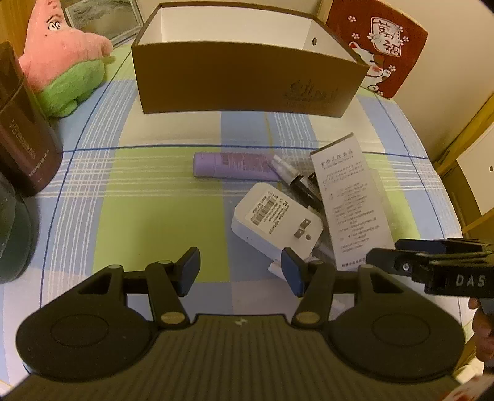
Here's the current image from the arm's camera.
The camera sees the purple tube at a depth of 27 cm.
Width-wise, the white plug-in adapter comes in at 9 cm.
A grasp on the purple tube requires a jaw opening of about 3 cm.
